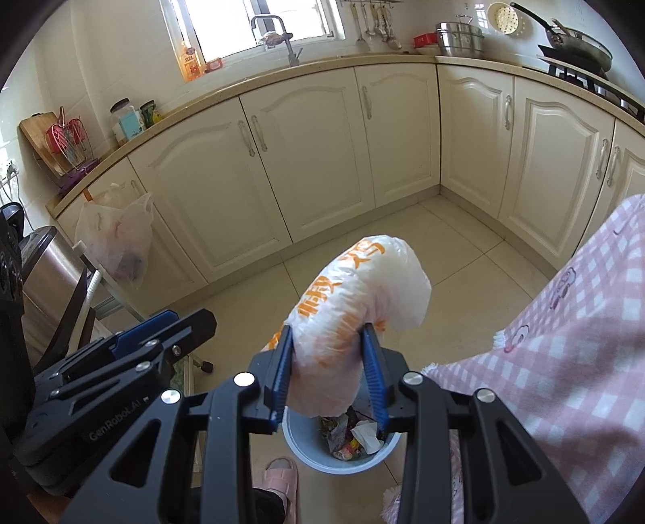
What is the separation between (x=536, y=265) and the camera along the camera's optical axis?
794mm

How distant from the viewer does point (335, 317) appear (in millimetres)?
115

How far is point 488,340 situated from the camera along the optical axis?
27.03 inches

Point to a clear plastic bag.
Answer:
(117,238)

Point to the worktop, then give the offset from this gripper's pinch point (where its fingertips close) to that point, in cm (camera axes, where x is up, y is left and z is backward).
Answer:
(282, 77), offset (66.7, 14.0, -49.4)

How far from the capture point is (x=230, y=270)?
105.4 centimetres

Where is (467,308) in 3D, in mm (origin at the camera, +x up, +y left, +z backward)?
(-140, -516, -792)

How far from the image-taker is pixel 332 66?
25.50 inches

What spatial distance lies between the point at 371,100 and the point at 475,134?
47.6cm

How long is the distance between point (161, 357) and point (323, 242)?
1.099 m

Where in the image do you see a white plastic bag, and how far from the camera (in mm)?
(354, 298), 120 mm

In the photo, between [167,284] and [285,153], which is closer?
[285,153]

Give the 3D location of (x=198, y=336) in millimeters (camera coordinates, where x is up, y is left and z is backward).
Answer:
(-37, 71, -124)

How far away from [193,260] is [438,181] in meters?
1.277

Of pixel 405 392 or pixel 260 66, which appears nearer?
pixel 405 392

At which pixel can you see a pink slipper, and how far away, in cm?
(278, 476), 49.9 cm

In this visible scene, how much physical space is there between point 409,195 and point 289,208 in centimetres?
62.3

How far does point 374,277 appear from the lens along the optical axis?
0.126m

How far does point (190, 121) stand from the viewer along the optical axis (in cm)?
60.4

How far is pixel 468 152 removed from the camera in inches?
35.55

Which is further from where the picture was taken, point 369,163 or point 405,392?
point 369,163
